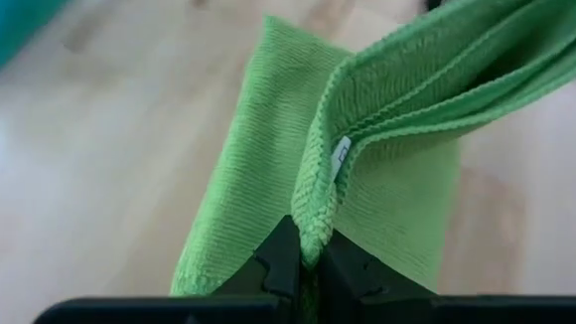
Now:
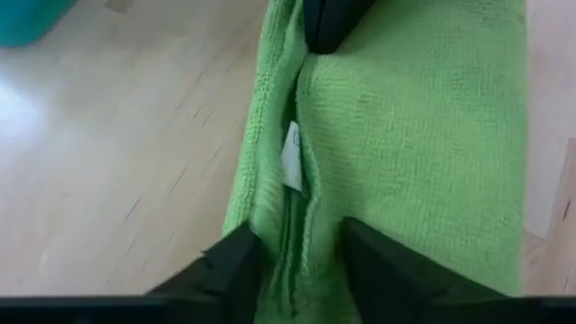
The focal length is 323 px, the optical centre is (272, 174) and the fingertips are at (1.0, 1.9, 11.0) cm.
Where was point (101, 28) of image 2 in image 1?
[58, 65]
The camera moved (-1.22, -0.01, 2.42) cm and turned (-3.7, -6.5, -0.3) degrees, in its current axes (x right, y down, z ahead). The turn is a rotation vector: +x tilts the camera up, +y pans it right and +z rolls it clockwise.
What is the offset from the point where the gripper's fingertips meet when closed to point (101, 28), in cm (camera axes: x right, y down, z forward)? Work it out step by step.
Match in image 1: (58, 65)
Lens distortion: small
Corrected for the turn = (58, 65) rotated by (3.7, 6.5, 0.3) degrees = (104, 48)
Parallax in y = 48 − 28 = 20 px
Pixels from centre = 48 − 174 = -126 px
Depth = (focal length × move down − pixels from centre × move ahead) ÷ parallax = (323 × (-0.01) − (-126) × 2.42) ÷ 20 = (-3.23 − (-304.92)) ÷ 20 = 301.69 ÷ 20 = 15.1 cm
Right of the camera = (x − centre x) × depth ÷ focal length = (101 − 272) × 15.1 ÷ 323 = -8.0 cm
Down from the camera = (y − centre y) × depth ÷ focal length = (28 − 174) × 15.1 ÷ 323 = -6.8 cm
Offset = (right, down, depth) − fingertips = (-8.0, -6.8, 15.1) − (1.0, 1.9, 11.0) = (-9.0, -8.7, 4.1) cm
If I closed now, would that point be between the fingertips? no
